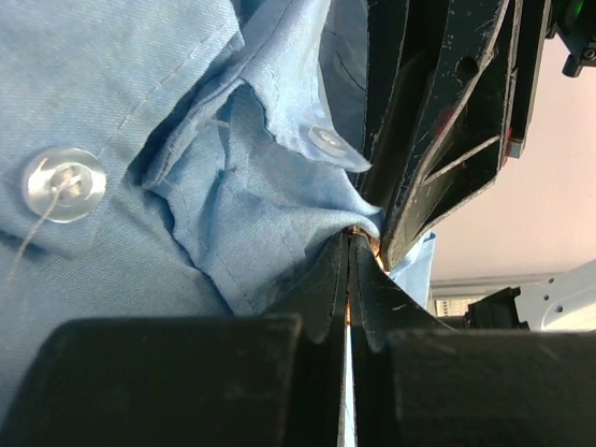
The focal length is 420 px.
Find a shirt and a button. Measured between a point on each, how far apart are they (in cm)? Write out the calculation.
Shirt: at (193, 58), depth ≈ 8.9 cm
Button: at (69, 173), depth ≈ 7.3 cm
Difference in the image plane ≈ 3.0 cm
Depth difference = 8.9 − 7.3 = 1.6 cm
Total distance = √(difference in the image plane² + depth difference²) = √(3.0² + 1.6²) = 3.4 cm
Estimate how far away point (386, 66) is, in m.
0.171
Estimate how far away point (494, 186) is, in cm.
74.9
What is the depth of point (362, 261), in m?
0.114
